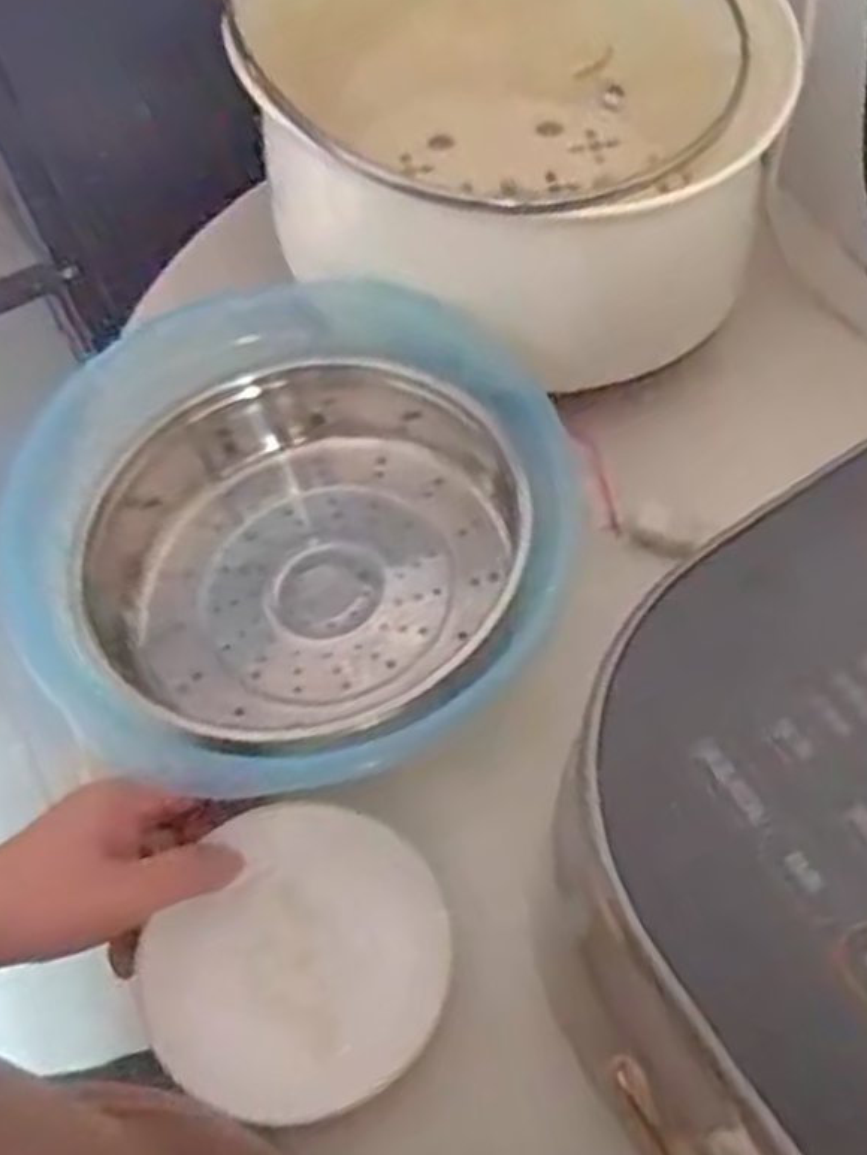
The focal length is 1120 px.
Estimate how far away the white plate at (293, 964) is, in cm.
49.0
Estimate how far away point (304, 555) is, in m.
0.520
